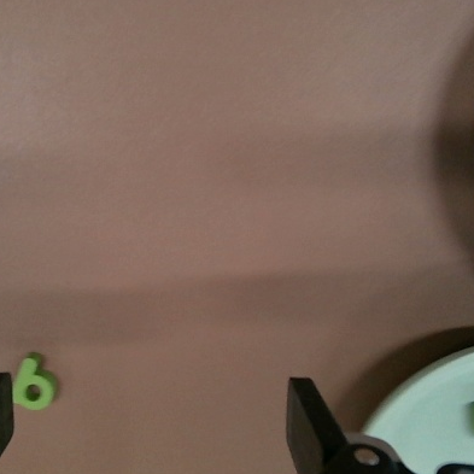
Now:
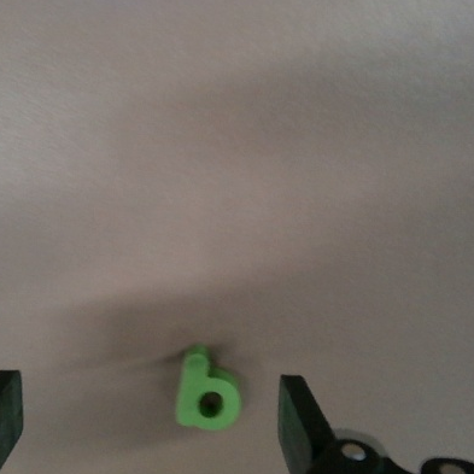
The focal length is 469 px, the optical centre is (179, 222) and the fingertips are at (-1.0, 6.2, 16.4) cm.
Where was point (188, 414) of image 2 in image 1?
[18, 396]
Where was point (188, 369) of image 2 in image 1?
[23, 367]
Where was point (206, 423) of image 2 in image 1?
[29, 404]
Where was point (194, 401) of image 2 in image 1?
[23, 388]
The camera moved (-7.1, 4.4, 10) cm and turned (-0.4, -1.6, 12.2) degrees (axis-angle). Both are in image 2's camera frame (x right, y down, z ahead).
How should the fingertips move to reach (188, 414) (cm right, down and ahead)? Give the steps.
Match in image 1: (18, 396)
Lens distortion: small
Without the rotation = (18, 396) rotated by (0.4, 1.6, -12.2) degrees = (72, 419)
Shift in x = 72 - 188 = -116 px
Pixels from centre = 72 - 179 = -107 px
Depth = (focal length · move right - pixels from centre · move ahead) / shift = (469 · (-7.1) - (-107) · 10) / (-116) = (-3329.9 - (-1070)) / (-116) = -2259.9 / (-116) = 19.5 cm
Right of the camera = (x - centre x) · depth / focal length = (188 - 179) · 19.5 / 469 = 0.4 cm
Down from the camera = (y - centre y) · depth / focal length = (414 - 222) · 19.5 / 469 = 8.0 cm
From the fingertips = (right, down, depth) - fingertips = (0.4, 8.0, 19.5) - (-1.0, 6.2, 16.4) = (1.4, 1.8, 3.1) cm
Between the fingers? no
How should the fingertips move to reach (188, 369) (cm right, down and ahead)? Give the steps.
Match in image 1: (23, 367)
Lens distortion: small
Without the rotation = (23, 367) rotated by (0.4, 1.6, -12.2) degrees = (71, 390)
Shift in x = 71 - 188 = -117 px
Pixels from centre = 71 - 179 = -108 px
Depth = (focal length · move right - pixels from centre · move ahead) / shift = (469 · (-7.1) - (-108) · 10) / (-117) = (-3329.9 - (-1080)) / (-117) = -2249.9 / (-117) = 19.2 cm
Right of the camera = (x - centre x) · depth / focal length = (188 - 179) · 19.2 / 469 = 0.4 cm
Down from the camera = (y - centre y) · depth / focal length = (369 - 222) · 19.2 / 469 = 6.0 cm
From the fingertips = (right, down, depth) - fingertips = (0.4, 6.0, 19.2) - (-1.0, 6.2, 16.4) = (1.4, -0.2, 2.8) cm
Between the fingers? no
